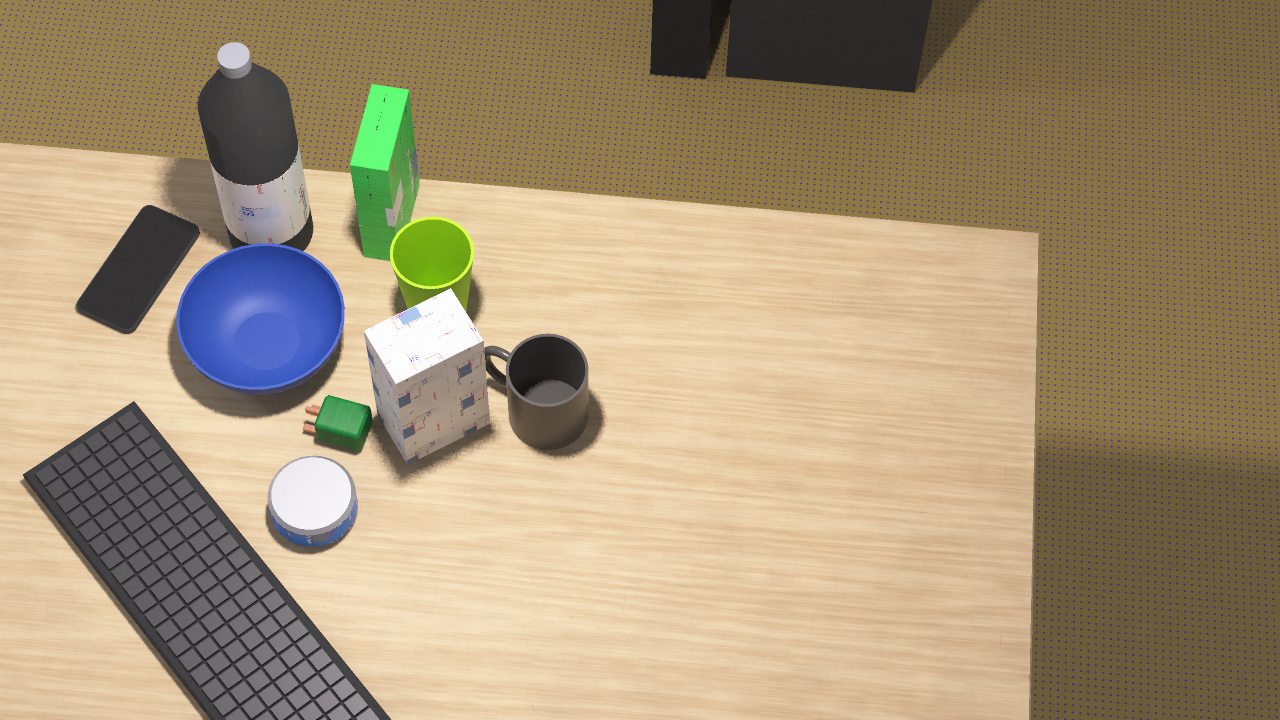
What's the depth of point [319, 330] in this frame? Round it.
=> The camera sees point [319, 330] at a depth of 2.6 metres.
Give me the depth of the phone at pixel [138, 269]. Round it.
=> From where the picture was taken, the phone at pixel [138, 269] is about 2.6 metres away.
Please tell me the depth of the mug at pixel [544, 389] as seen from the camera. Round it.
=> The camera is separated from the mug at pixel [544, 389] by 2.5 metres.
